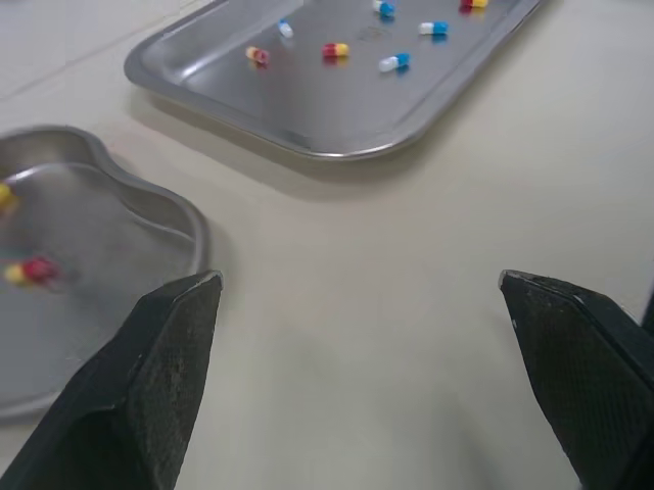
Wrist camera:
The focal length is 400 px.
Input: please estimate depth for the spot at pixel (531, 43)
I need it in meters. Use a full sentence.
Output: Looking through the camera, the spot at pixel (531, 43) is about 0.27 meters away.
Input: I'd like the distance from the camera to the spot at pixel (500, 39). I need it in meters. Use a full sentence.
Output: The z-distance from the camera to the spot at pixel (500, 39) is 0.24 meters.
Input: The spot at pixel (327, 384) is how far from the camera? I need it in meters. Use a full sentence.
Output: Relative to the camera, the spot at pixel (327, 384) sits at a depth of 0.14 meters.
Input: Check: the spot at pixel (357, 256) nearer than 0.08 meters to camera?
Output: Nope.
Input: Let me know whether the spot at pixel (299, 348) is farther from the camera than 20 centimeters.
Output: Nope.
